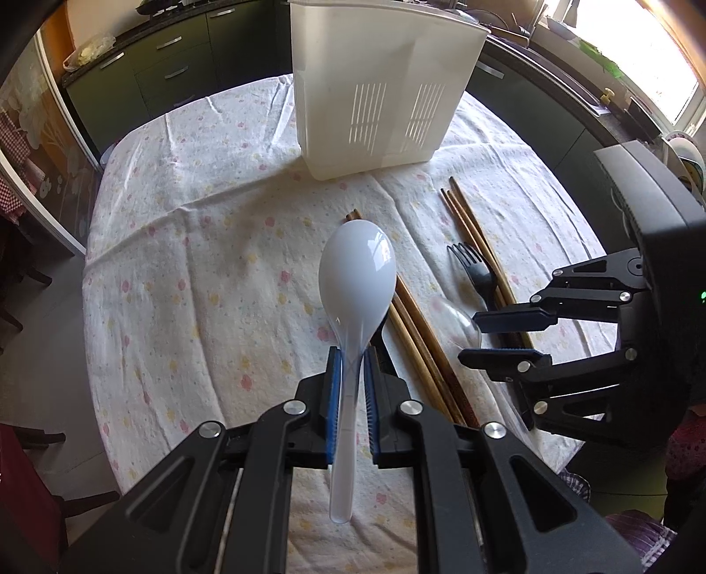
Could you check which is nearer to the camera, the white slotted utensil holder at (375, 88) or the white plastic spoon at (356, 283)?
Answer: The white plastic spoon, by the look of it.
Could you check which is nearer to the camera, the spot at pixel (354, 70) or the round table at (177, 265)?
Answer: The spot at pixel (354, 70), by the look of it.
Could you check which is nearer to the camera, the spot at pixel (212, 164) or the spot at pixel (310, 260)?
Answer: The spot at pixel (310, 260), by the look of it.
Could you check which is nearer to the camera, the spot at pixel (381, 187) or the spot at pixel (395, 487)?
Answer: The spot at pixel (395, 487), by the look of it.
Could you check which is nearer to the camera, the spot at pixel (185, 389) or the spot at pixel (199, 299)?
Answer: The spot at pixel (185, 389), by the look of it.
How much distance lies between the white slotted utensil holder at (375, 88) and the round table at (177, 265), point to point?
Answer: Close to 20.0 centimeters.
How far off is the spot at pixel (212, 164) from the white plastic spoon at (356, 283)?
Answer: Estimated: 21.9 centimeters.
